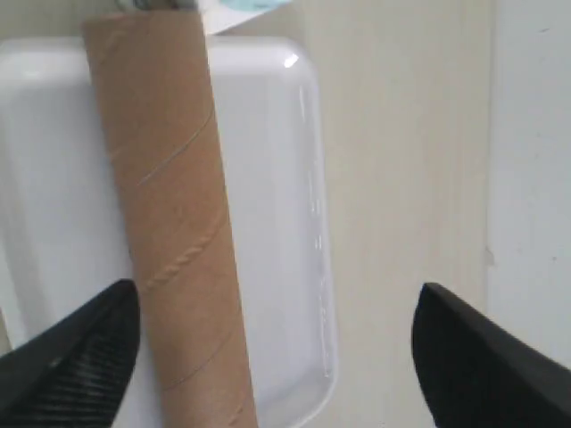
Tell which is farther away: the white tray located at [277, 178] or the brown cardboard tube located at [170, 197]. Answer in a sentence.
Seen from the camera, of the white tray located at [277, 178] and the brown cardboard tube located at [170, 197] the further one is the white tray.
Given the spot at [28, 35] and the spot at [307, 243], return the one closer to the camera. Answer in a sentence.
Of the spot at [28, 35] and the spot at [307, 243], the shallower in depth is the spot at [28, 35].
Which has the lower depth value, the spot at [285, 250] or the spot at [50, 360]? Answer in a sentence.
Between the spot at [285, 250] and the spot at [50, 360], the one that comes first in depth is the spot at [50, 360].
